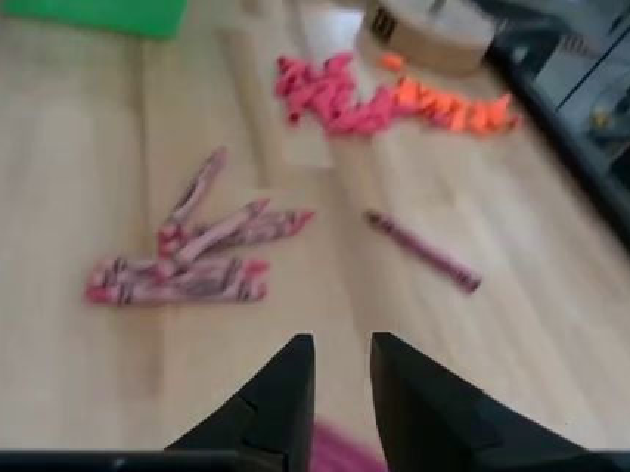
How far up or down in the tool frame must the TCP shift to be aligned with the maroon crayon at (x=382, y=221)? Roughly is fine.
31 mm down
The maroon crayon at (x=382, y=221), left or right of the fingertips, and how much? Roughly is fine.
44 mm right
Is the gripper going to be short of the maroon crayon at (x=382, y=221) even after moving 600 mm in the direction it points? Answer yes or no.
no
